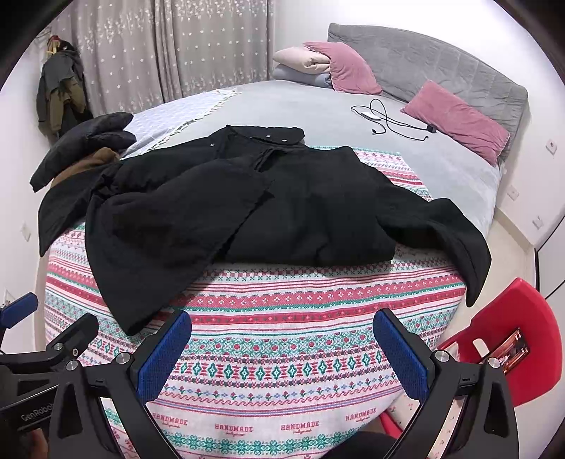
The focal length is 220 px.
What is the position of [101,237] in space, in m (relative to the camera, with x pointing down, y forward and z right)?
(-0.016, 0.278, -0.317)

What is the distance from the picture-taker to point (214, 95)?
101.9 cm

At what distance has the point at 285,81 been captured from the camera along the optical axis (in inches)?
56.14

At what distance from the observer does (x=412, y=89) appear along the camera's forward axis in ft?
3.570

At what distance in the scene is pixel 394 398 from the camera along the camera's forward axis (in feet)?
0.610

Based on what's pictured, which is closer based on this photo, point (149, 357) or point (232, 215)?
point (149, 357)

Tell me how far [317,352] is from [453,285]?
26.0cm

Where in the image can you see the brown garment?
(95, 159)

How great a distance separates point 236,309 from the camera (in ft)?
0.872

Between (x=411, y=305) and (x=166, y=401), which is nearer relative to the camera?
(x=166, y=401)

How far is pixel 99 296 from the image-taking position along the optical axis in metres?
0.253

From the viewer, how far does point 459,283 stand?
28.8 cm

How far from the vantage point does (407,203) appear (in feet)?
1.214

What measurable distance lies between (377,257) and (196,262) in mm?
252

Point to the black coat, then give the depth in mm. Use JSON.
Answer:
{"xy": [247, 205], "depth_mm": 328}

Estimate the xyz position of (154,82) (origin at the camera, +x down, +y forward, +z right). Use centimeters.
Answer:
(-169.5, 145.0, -133.6)

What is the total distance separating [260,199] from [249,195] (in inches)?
0.73

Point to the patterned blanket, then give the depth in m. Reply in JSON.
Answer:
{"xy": [282, 310], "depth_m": 0.264}

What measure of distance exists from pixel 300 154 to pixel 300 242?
0.236 metres

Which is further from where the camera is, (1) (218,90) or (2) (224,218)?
(1) (218,90)
